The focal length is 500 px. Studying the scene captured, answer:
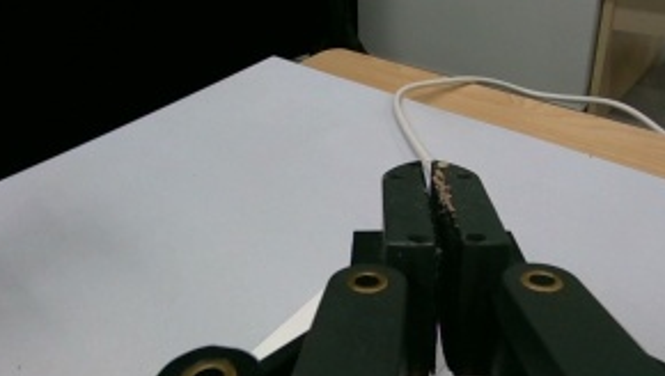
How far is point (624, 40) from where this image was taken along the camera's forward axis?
124.9 centimetres

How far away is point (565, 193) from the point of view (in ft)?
1.179

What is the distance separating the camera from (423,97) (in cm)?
53.3

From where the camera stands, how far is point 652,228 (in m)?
0.315

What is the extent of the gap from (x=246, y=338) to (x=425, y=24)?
1.311m

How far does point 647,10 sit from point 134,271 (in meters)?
1.213

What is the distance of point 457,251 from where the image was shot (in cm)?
8.0

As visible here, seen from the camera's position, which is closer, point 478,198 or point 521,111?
point 478,198

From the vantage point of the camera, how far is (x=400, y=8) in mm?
1453

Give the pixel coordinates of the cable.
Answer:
(599,102)

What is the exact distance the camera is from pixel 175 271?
1.172 feet

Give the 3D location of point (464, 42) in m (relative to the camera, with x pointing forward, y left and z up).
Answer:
(1.398, -0.378, 0.417)

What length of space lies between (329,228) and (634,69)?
1412 millimetres

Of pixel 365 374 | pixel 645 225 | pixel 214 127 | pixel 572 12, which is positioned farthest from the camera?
pixel 572 12

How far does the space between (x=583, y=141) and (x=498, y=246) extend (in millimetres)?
400

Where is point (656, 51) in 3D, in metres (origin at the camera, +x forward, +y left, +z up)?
(1.511, -1.049, 0.443)

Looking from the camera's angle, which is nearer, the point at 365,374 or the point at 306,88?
the point at 365,374

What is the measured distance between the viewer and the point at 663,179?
35.1 centimetres
